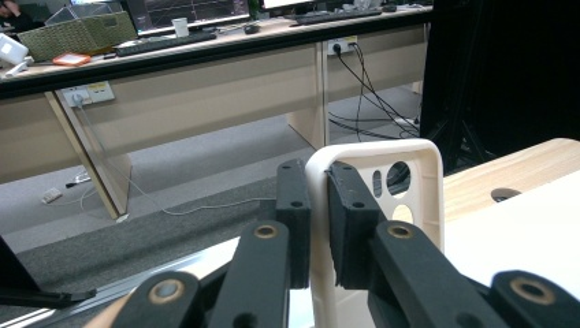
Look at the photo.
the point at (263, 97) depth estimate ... 146.6 cm
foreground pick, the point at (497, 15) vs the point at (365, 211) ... The point at (365, 211)
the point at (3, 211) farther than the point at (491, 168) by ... 111.1 cm
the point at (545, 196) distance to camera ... 40.4 cm
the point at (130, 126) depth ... 130.5 cm
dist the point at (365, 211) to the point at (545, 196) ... 46.8 cm
